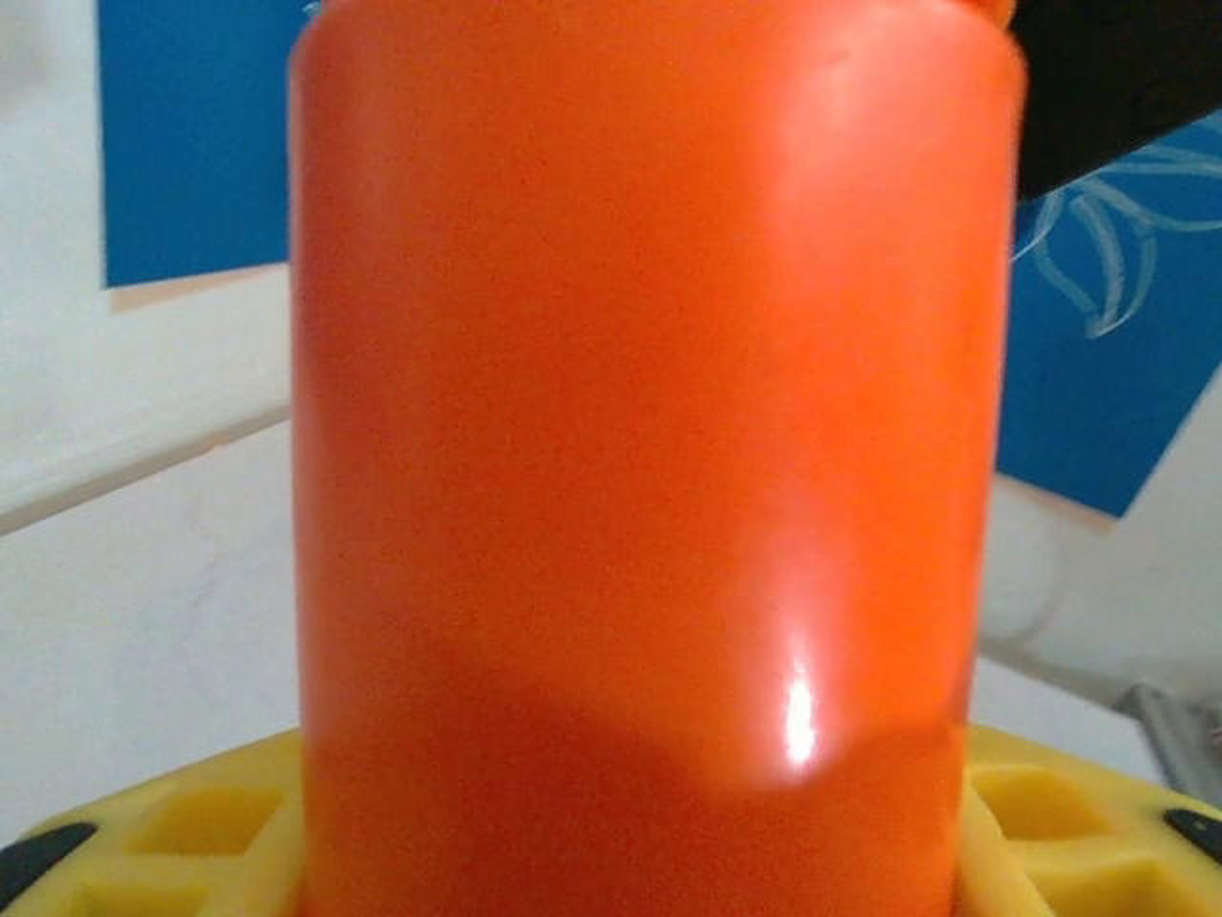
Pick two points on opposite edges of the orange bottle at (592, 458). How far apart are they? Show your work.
Real span ≈ 4.9 cm
Edge pixels: (294, 458), (990, 458)
Apparent span = 990 − 294 = 696 px
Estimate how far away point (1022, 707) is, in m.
0.53
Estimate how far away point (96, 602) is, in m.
0.39
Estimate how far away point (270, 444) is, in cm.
57.7
